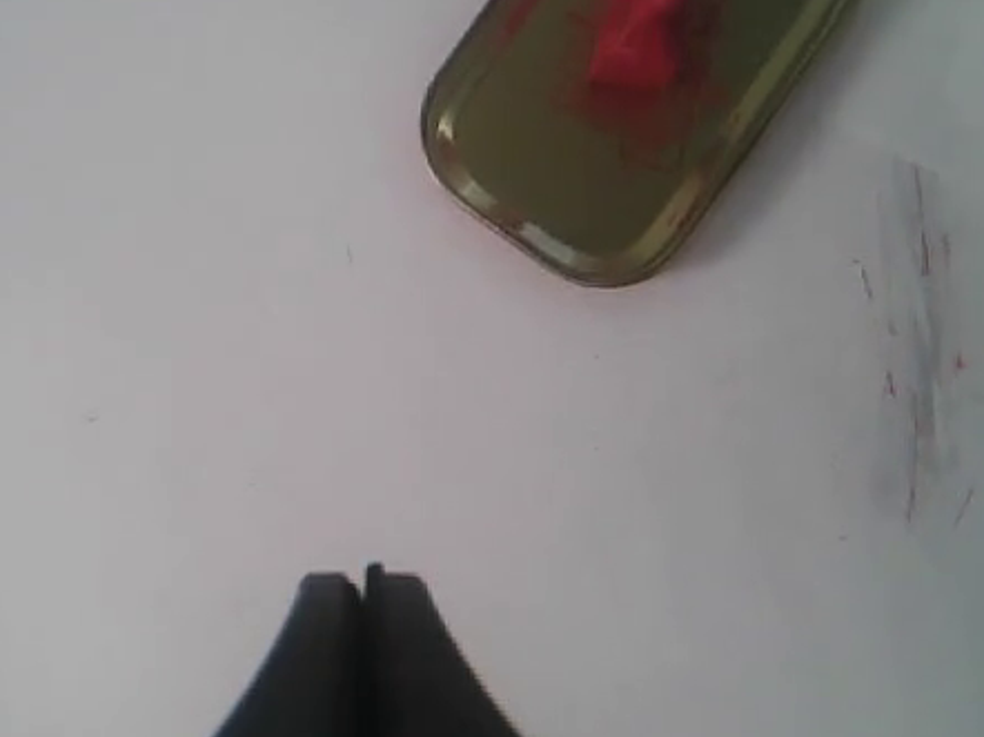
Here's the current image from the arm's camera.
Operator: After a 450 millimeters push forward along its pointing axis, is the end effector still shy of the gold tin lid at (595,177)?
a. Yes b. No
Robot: b. No
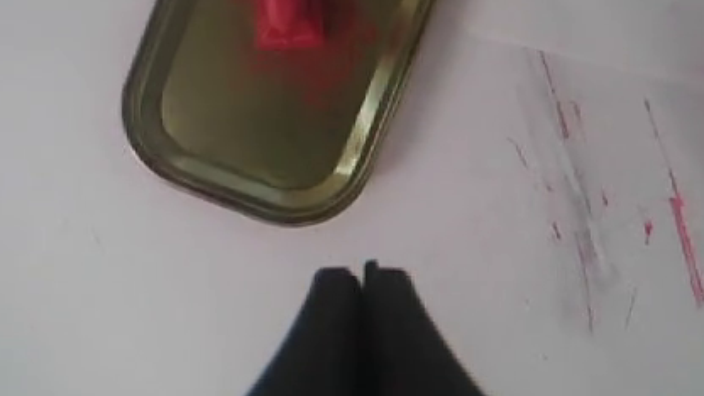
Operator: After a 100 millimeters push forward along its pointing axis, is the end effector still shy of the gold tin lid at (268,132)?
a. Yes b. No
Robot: a. Yes
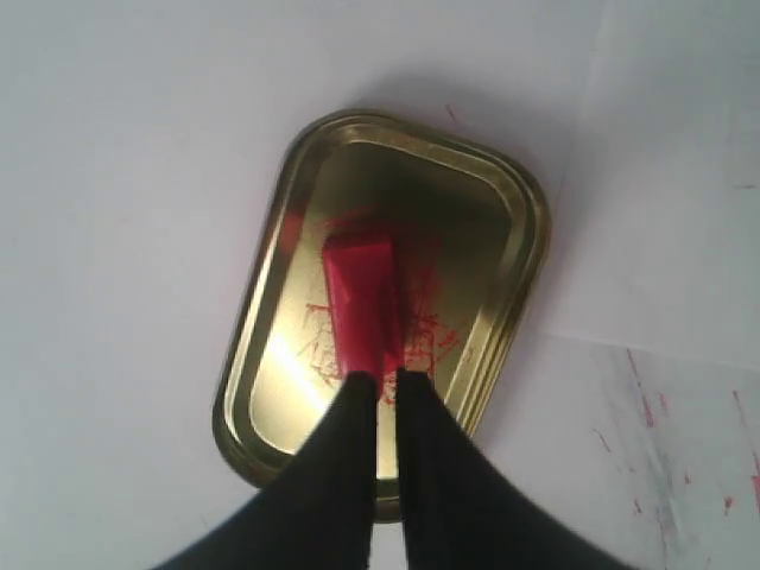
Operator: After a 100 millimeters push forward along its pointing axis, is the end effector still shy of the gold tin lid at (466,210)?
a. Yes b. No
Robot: b. No
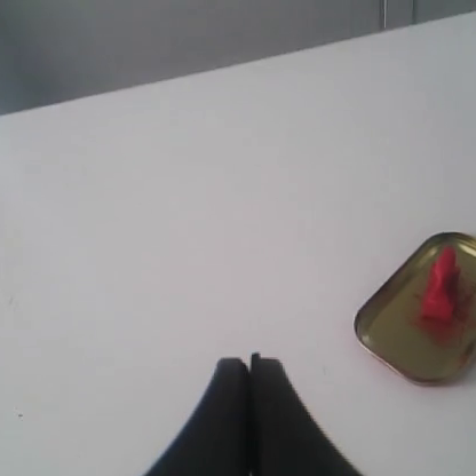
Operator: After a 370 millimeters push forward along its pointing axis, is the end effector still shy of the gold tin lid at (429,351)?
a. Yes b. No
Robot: b. No
